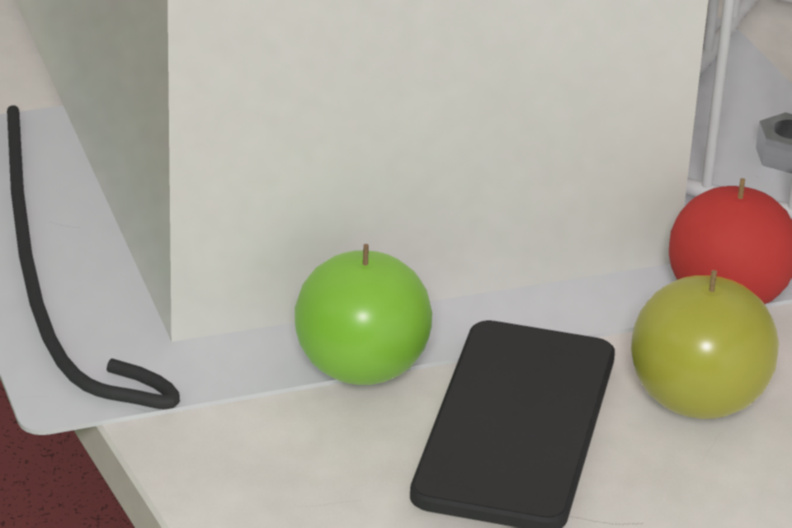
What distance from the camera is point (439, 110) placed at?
1190 mm

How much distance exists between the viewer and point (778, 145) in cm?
135.9

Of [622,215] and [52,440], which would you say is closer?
[622,215]

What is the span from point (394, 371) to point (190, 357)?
0.101 m

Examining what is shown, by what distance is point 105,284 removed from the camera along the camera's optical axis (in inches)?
49.19

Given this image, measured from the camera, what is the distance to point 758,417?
118.2cm

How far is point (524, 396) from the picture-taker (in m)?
1.170

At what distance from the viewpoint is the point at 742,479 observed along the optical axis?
1.142 metres

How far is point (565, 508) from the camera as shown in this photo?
110.3 cm

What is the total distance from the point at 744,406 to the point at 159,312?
281mm

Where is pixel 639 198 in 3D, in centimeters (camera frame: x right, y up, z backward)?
(11.9, 3.2, -125.6)

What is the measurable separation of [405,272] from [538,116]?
0.343ft

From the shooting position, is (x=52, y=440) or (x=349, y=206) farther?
(x=52, y=440)

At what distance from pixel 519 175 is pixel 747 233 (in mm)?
111

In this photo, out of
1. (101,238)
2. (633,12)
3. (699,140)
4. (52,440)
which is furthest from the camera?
(52,440)

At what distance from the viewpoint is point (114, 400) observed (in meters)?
1.167

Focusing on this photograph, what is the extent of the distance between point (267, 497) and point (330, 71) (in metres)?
0.194

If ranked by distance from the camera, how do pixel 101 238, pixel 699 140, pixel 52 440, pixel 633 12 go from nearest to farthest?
pixel 633 12 < pixel 101 238 < pixel 699 140 < pixel 52 440

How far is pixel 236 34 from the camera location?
113.3cm

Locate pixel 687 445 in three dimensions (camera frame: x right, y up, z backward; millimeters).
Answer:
(132, -82, -1162)

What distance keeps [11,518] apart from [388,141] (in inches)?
51.90

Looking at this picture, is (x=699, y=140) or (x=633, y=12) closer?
(x=633, y=12)

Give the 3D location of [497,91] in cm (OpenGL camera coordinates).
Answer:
(4.7, 8.0, -119.5)
